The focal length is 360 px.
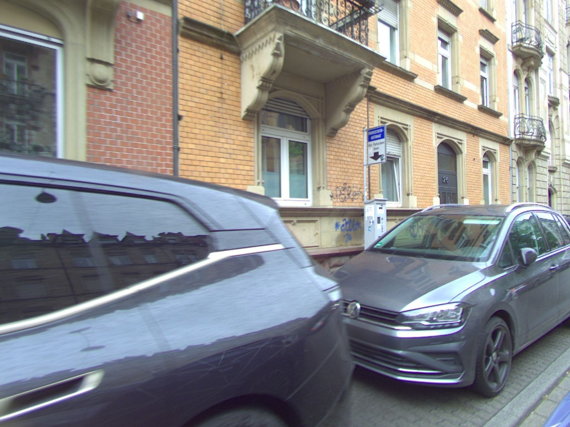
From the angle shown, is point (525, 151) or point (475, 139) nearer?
point (475, 139)

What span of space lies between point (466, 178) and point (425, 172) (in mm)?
2780

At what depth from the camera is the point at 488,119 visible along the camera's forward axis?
12.2 meters

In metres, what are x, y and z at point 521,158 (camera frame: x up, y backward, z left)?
(2.16, -14.15, -9.68)

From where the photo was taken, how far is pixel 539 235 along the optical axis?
3.93 metres

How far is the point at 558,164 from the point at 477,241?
16.2 meters

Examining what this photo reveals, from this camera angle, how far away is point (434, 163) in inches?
387

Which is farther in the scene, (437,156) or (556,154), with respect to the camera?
(556,154)

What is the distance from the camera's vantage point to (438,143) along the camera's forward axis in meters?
10.0

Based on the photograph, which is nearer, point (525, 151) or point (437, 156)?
point (437, 156)

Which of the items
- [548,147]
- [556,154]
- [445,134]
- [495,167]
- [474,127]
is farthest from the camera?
[556,154]

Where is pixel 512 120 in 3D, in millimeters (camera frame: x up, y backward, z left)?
(3442, -13309, -8756)

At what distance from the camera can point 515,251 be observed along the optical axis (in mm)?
3334

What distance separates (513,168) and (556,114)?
22.8ft

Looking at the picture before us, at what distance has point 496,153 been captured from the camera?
40.9ft

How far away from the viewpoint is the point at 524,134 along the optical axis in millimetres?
14289

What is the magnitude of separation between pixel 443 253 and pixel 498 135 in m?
9.67

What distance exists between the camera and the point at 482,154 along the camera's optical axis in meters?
11.8

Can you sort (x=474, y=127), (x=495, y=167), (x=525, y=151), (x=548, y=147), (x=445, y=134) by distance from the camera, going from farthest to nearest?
(x=548, y=147) → (x=525, y=151) → (x=495, y=167) → (x=474, y=127) → (x=445, y=134)

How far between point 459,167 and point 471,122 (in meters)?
1.36

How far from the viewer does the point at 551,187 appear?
17047 millimetres

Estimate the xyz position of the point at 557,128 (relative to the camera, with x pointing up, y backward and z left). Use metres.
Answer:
(4.08, -17.28, -13.67)

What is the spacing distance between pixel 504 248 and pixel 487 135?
34.0 ft
